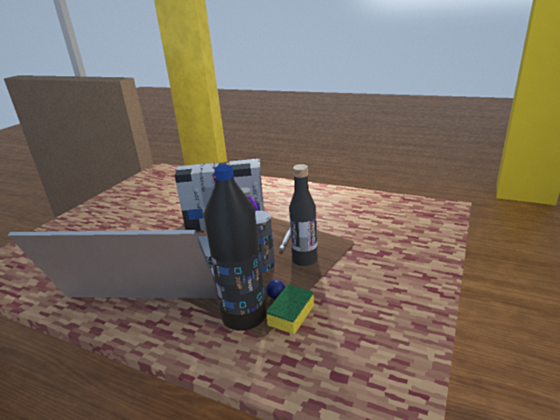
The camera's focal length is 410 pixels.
<question>The bottle at [303, 220] to the ball at [275, 289], how far? Reply in plain English.</question>
<answer>Approximately 0.16 m.</answer>
<question>The point at [184, 206] to the point at [371, 194], how far? Reply in plain English.</question>
<answer>Approximately 0.56 m.</answer>
<question>The sponge at [290, 309] to the point at [234, 299], how far? Reply in plain English.</question>
<answer>Approximately 0.11 m.</answer>
<question>The point at [143, 283] to the point at [159, 393], how far? Reply in plain English.</question>
<answer>Approximately 0.75 m.</answer>
<question>The point at [54, 237] to the point at [290, 297], how far? Reply in plain English.</question>
<answer>Approximately 0.44 m.</answer>
<question>Say the depth of the ball at [275, 289]. Reply in plain English.</question>
<answer>Roughly 0.82 m.</answer>
